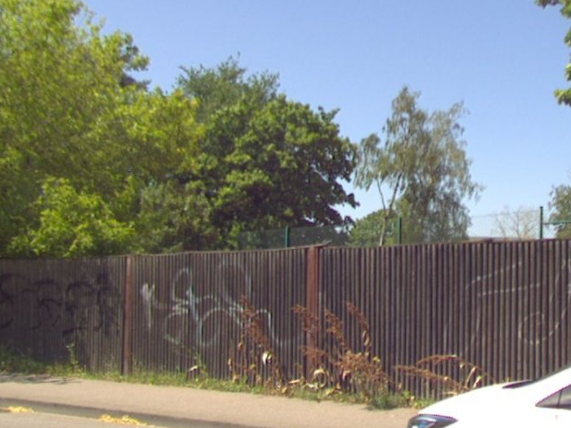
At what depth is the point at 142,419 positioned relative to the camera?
10.8m

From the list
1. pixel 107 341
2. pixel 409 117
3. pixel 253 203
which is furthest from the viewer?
pixel 409 117

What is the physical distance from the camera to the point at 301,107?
68144 millimetres

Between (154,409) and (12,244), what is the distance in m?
7.22

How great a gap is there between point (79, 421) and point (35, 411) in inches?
40.9

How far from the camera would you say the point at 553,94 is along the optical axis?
1585cm

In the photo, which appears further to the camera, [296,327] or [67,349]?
[67,349]

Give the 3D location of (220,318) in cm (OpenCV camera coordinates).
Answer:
(-99, 158, 1354)

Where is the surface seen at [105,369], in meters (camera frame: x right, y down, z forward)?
(-3.04, 2.59, 15.07)

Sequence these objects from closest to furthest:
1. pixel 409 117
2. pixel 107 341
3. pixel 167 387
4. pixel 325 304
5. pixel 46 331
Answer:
pixel 325 304, pixel 167 387, pixel 107 341, pixel 46 331, pixel 409 117

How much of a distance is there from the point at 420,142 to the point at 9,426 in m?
69.8

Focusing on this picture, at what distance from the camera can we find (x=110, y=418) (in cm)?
1116

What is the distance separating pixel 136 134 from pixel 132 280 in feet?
10.8

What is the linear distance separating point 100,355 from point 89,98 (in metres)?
6.20

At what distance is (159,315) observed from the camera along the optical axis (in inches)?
569

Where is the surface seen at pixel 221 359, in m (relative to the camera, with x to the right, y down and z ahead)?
(-0.97, 2.18, 13.46)

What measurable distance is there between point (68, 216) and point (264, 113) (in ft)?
174

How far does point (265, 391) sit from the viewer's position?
1254 cm

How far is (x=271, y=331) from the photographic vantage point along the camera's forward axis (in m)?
12.8

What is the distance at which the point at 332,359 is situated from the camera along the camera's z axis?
36.8 feet

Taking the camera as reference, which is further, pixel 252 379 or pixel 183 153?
pixel 183 153

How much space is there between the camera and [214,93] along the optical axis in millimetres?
71360

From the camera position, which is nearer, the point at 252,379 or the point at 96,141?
the point at 252,379
